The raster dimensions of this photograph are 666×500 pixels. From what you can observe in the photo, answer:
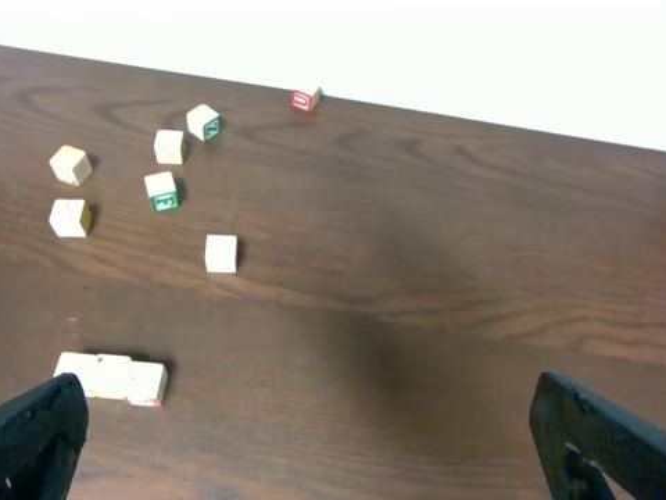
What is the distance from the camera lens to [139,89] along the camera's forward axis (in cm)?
61.4

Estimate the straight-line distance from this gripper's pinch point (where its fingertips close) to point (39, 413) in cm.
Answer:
4.9

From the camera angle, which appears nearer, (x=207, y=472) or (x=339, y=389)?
(x=207, y=472)

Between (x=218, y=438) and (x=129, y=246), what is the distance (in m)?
0.226

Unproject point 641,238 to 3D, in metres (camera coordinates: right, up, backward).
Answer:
(0.394, 0.015, -0.601)

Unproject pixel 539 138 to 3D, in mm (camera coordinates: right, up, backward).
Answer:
(301, 164, -680)

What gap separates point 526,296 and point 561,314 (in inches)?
1.60

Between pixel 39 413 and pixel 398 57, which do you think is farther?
pixel 398 57

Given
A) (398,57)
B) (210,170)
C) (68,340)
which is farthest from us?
(398,57)

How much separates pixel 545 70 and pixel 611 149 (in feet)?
0.587

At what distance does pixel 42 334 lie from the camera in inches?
16.23

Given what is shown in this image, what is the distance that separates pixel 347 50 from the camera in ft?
1.975

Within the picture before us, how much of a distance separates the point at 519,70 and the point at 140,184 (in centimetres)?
50.9

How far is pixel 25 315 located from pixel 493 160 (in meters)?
0.598

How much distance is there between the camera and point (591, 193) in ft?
2.072

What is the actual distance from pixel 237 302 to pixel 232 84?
1.157 ft

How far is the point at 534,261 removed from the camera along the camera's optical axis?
0.552 metres

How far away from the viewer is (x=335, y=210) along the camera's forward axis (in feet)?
1.803

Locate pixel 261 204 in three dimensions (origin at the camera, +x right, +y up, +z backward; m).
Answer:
(-0.086, 0.054, -0.536)

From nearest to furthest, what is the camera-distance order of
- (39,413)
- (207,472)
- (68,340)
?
(39,413)
(207,472)
(68,340)

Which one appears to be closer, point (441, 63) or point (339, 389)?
point (339, 389)

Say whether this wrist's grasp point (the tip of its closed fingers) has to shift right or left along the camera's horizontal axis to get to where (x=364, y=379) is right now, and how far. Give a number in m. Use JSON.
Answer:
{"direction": "right", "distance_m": 0.037}

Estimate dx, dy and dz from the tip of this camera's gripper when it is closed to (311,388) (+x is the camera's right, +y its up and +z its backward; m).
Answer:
(-0.014, -0.097, -0.333)

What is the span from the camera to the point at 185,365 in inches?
16.47

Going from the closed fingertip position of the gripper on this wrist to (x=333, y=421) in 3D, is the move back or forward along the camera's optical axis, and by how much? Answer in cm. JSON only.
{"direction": "forward", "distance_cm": 31.9}

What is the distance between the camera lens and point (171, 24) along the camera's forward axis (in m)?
0.585

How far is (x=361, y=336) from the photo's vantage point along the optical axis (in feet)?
1.523
